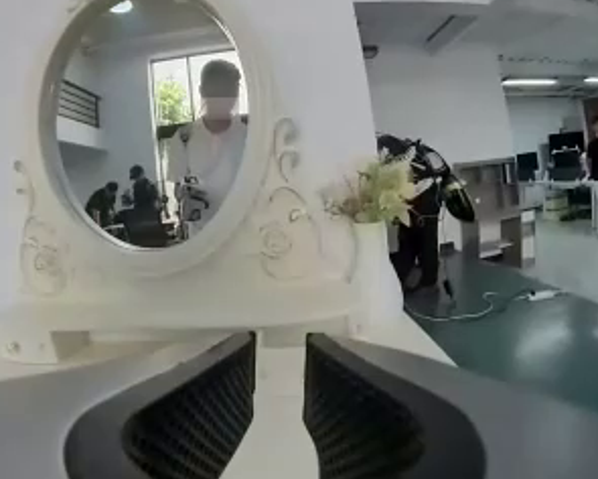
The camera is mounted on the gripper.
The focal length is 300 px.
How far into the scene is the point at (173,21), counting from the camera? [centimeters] I'd say 51.5 centimeters.
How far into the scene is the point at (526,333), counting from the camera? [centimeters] I'd say 175.5 centimeters.
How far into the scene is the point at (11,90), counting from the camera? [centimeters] I'd say 46.9 centimeters.
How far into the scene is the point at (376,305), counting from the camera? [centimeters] I'd say 56.6 centimeters.
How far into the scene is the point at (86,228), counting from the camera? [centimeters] I'd say 56.2 centimeters.
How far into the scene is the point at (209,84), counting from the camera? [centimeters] I'd say 55.0 centimeters.
